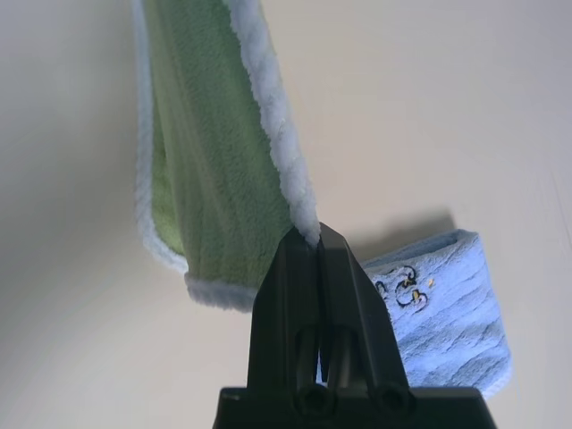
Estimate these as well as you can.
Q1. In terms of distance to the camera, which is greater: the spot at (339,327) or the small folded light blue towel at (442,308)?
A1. small folded light blue towel at (442,308)

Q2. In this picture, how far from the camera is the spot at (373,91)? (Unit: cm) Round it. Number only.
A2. 23

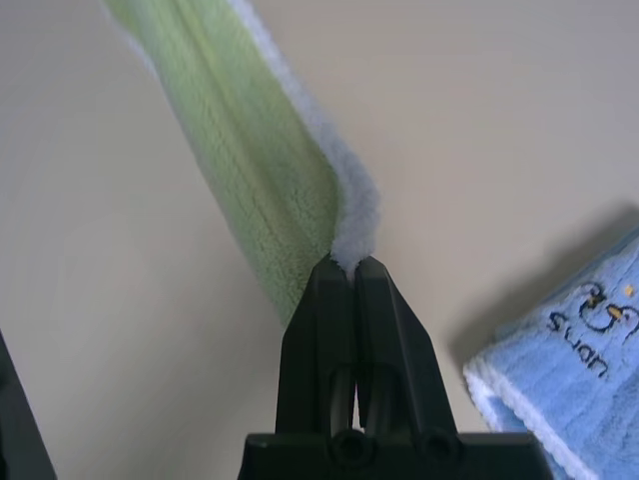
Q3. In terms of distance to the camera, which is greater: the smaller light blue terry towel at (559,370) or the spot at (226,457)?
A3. spot at (226,457)

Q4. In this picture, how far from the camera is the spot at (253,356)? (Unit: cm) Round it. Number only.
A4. 26

